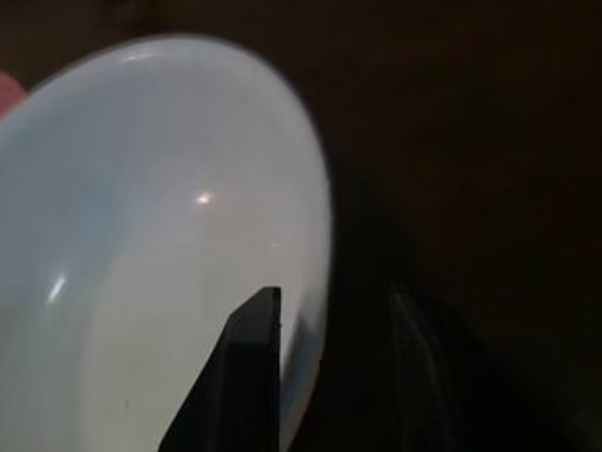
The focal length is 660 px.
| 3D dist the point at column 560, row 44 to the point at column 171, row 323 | 0.123 m |
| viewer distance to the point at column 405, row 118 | 0.180 m |
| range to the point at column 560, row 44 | 0.165 m |
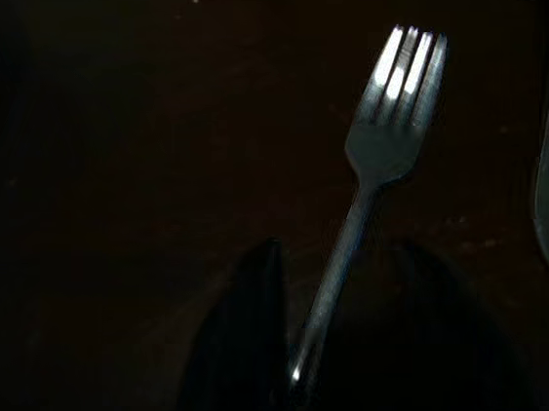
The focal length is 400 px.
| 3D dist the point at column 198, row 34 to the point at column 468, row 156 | 0.109 m |
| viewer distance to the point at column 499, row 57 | 0.129 m |
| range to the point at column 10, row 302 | 0.118 m |
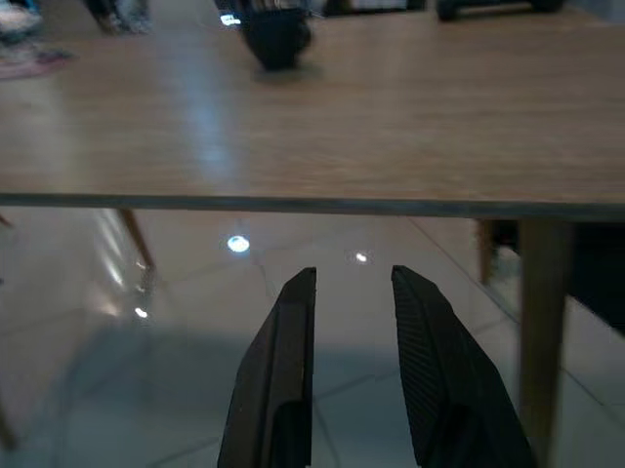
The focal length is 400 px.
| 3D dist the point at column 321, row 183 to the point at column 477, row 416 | 0.236 m |
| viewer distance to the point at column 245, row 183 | 0.299 m |
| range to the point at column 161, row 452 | 0.799 m |
